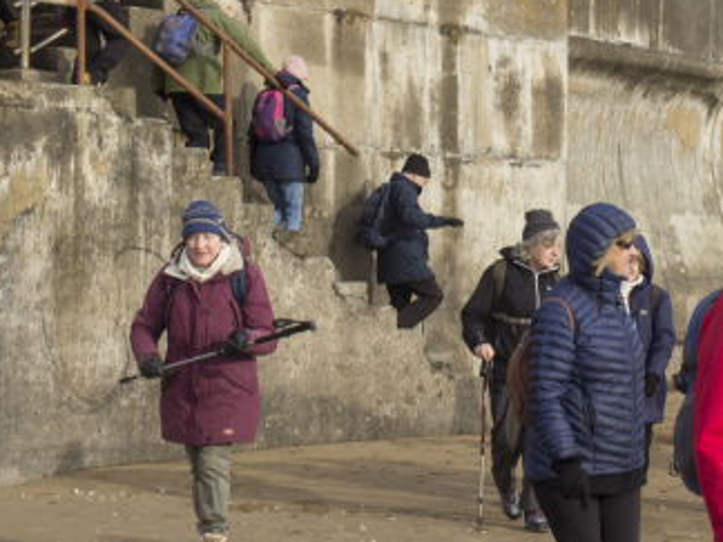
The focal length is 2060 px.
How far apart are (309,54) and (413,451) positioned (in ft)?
8.99

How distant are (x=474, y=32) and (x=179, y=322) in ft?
23.2

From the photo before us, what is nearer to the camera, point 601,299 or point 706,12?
point 601,299

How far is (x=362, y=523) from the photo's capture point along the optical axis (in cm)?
996

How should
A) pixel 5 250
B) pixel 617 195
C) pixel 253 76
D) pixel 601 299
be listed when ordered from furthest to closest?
pixel 617 195 > pixel 253 76 > pixel 5 250 > pixel 601 299

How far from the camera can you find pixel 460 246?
14.7 meters

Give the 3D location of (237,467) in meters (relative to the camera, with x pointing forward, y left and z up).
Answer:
(11.72, 0.69, -1.10)

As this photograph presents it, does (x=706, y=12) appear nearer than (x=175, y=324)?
No

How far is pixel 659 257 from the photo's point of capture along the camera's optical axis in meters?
17.5

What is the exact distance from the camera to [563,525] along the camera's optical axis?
644 cm

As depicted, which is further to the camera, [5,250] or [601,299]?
[5,250]

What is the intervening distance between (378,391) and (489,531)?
341 centimetres

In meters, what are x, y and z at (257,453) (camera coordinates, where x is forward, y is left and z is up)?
(12.34, 0.61, -1.08)

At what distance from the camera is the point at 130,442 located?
11.4 metres

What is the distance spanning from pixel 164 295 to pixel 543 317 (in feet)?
7.62

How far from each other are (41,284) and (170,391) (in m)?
2.64

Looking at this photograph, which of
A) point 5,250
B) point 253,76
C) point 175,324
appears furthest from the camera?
point 253,76

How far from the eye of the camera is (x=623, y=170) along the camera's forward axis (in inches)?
686

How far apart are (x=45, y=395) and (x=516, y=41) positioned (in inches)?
226

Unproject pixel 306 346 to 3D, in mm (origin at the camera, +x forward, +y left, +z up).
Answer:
(12660, 331, -460)

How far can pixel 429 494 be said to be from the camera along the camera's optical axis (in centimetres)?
1100

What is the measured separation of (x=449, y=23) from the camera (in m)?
14.7

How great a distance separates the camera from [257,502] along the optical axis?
1039cm
